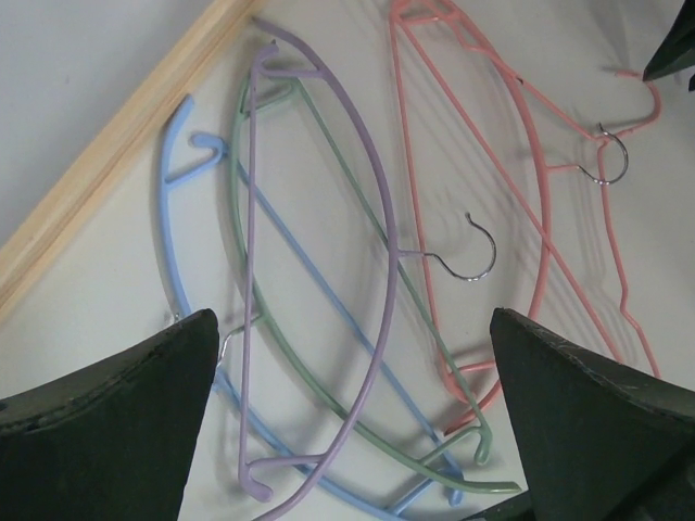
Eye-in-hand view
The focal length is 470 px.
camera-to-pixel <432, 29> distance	437 mm
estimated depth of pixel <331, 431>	367 mm
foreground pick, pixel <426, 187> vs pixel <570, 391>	pixel <570, 391>
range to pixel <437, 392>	379 mm
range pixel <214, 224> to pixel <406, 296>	171 mm
